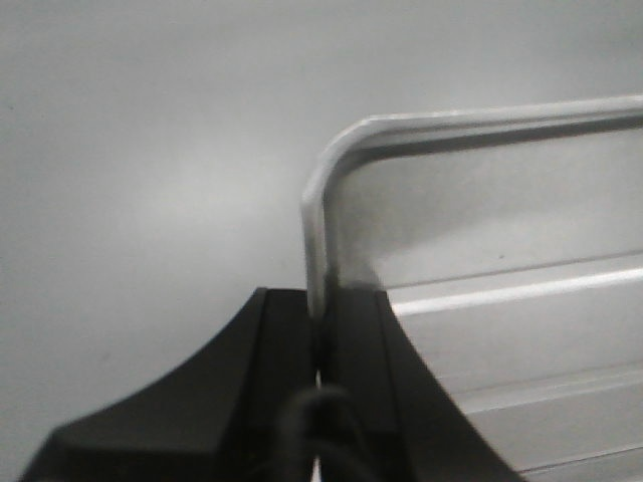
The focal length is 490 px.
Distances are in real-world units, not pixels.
Judging from the image, how far is pixel (489, 326) from pixel (143, 410)? Say it as you would aloud.
five inches
How far do you reckon pixel (577, 154) is from pixel (224, 446)? Say it as you would aloud.
five inches
Estimate the true distance between pixel (393, 458) and pixel (550, 188). Say it as you would aloud.
five inches
